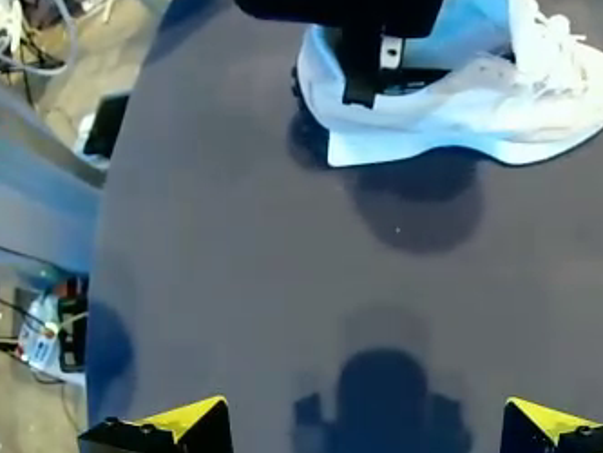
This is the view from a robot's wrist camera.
Query: Range to pixel (x=386, y=46)? A rough figure will do. Spell it out.
Result: one hundred eighty-seven millimetres
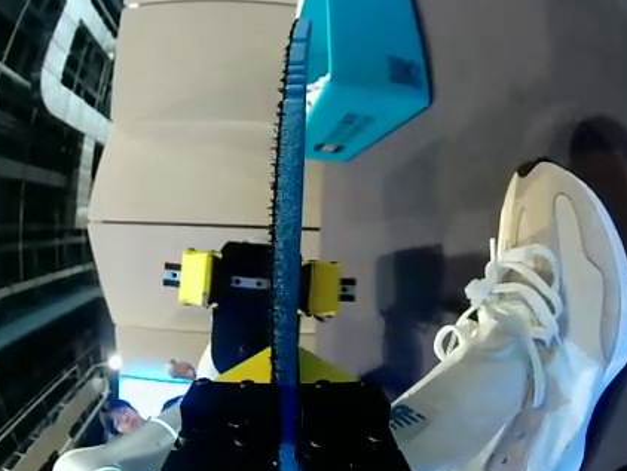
Query: Range to the white shoe near (x=534, y=345)? A rough figure will do. Spell it out.
Result: one hundred twenty-three millimetres
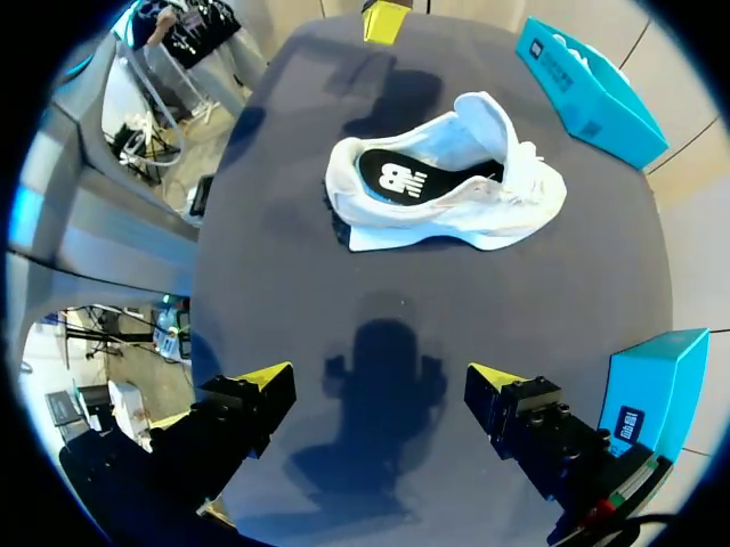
Query: Range to pixel (x=463, y=447)? A rough figure will do. Spell it out.
Result: two hundred thirty-one millimetres
